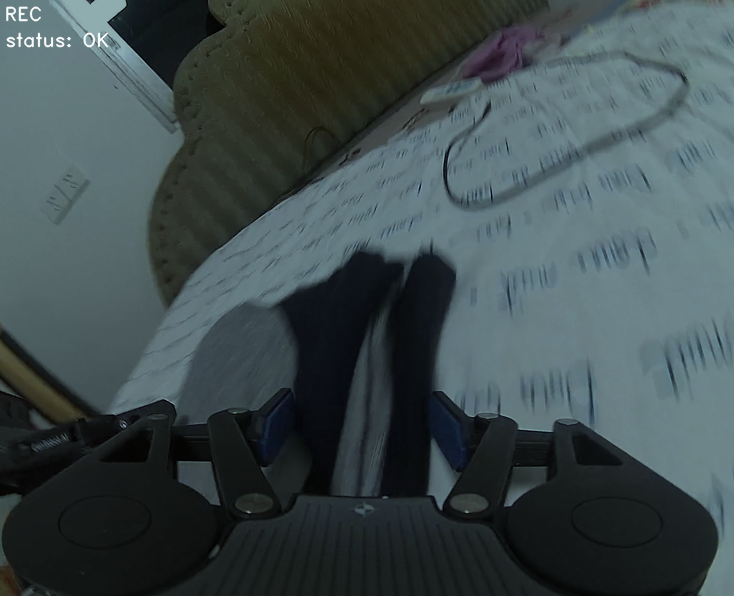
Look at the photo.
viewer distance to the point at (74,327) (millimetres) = 858
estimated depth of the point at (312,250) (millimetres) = 434
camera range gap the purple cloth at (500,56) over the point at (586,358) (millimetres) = 508
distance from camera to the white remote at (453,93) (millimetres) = 694
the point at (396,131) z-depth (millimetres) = 839
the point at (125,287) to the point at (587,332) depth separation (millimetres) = 782
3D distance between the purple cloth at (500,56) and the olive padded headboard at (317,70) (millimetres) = 567
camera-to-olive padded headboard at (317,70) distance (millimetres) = 960
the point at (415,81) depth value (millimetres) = 1099
